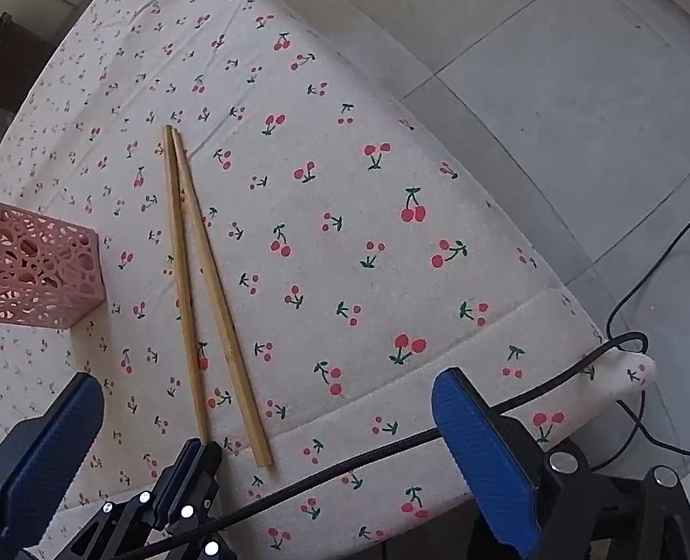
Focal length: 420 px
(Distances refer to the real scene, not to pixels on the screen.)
- Determine the distance from the spot at pixel 147,440 to the spot at pixel 439,425.
- 0.227 m
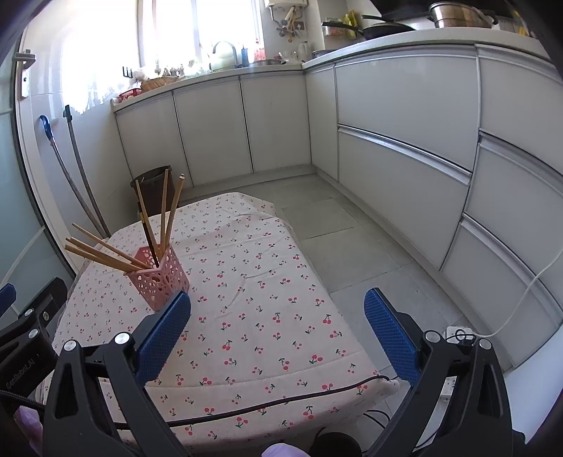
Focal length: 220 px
- Determine the distance from the spot at pixel 381,184 to the spot at pixel 248,121.
- 0.873 m
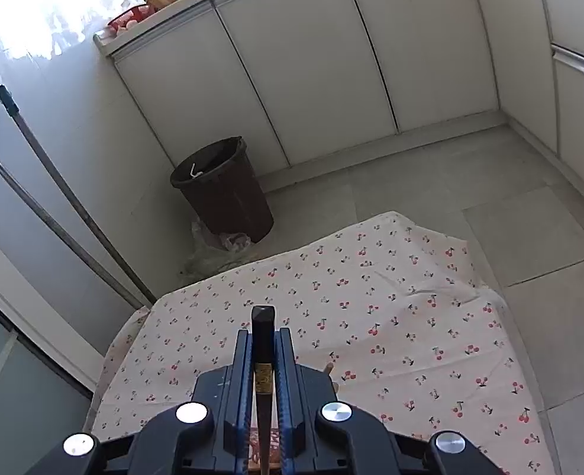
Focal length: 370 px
- Determine the distance from the spot at pixel 360,215 to the spot at pixel 357,101.
- 0.388 m
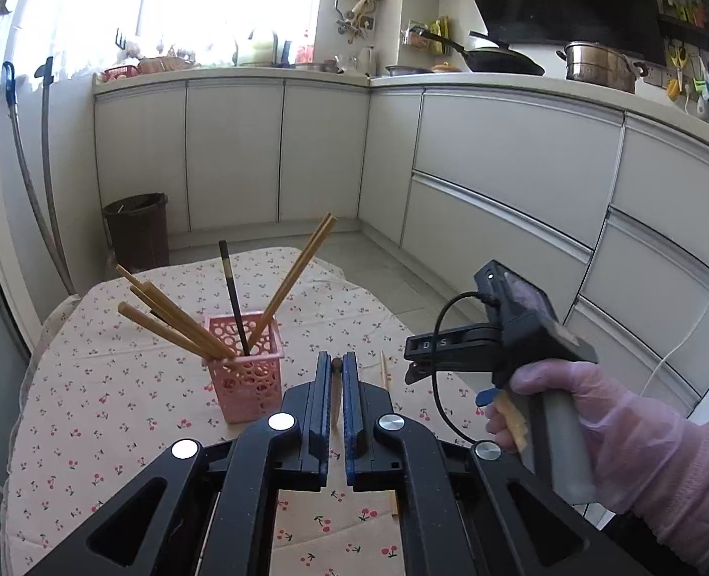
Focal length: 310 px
- Determine the distance from the spot at pixel 180,387 to the spot at pixel 84,200.
- 0.983 m
